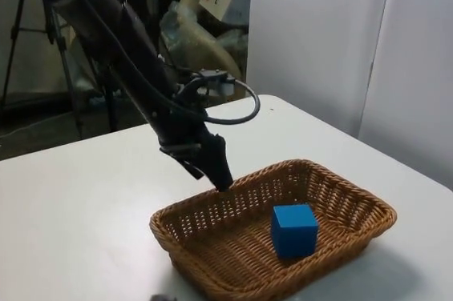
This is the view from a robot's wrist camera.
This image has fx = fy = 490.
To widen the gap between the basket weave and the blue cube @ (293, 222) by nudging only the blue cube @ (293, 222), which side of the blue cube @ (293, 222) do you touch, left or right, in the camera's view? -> Left.
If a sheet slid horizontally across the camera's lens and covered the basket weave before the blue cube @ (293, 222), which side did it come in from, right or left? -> Left.
